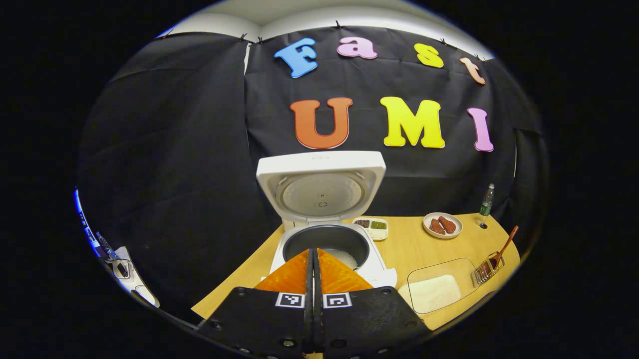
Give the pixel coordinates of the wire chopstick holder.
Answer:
(488, 271)

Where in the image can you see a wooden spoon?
(505, 246)

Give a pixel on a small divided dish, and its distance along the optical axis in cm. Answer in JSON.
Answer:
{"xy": [372, 227], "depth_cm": 56.5}

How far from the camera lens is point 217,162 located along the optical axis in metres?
0.64

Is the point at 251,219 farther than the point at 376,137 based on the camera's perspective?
Yes

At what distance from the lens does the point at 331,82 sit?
64.6 centimetres

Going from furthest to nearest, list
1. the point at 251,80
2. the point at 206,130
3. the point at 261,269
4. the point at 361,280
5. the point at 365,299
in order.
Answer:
the point at 251,80, the point at 206,130, the point at 261,269, the point at 361,280, the point at 365,299

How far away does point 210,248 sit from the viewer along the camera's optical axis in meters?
0.61

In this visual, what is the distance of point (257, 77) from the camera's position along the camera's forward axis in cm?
66.7

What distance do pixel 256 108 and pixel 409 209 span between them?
1.01 metres

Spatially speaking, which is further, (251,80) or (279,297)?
(251,80)

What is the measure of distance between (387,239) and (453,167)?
21.74 inches

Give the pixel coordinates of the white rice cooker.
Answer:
[327, 234]

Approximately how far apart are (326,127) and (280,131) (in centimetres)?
23.5

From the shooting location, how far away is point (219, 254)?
0.65 meters

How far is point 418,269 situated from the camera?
0.33 metres

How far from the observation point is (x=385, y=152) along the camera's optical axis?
2.267ft

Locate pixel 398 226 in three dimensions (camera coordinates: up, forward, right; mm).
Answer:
(-203, 567, 320)

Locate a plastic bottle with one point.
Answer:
[485, 204]

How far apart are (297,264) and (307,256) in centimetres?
1.7

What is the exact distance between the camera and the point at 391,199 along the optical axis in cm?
73.6

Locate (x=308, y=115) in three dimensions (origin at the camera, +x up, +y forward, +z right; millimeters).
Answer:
(365, 713, -50)
